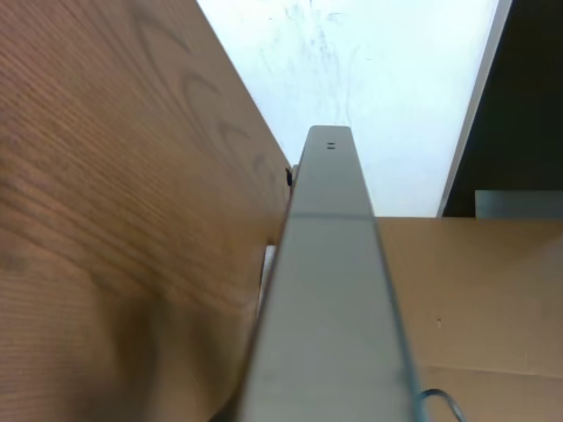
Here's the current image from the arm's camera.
- Which of the point at [535, 279] and the point at [411, 59] is at the greater distance from the camera?
= point at [535, 279]
- For this image, is the point at [562, 224] less than 80 inches away from the camera?
= Yep
- Distance of the point at [178, 143] from the lens (inches)? A rough figure will do. Digits only.
= 18
- Could you check which is nearer to the camera, the point at [432, 48] or the point at [481, 231]?
= point at [432, 48]
- What's the range from the camera to the point at [442, 381] (inches)? A rough figure will do. Digits only.
= 37
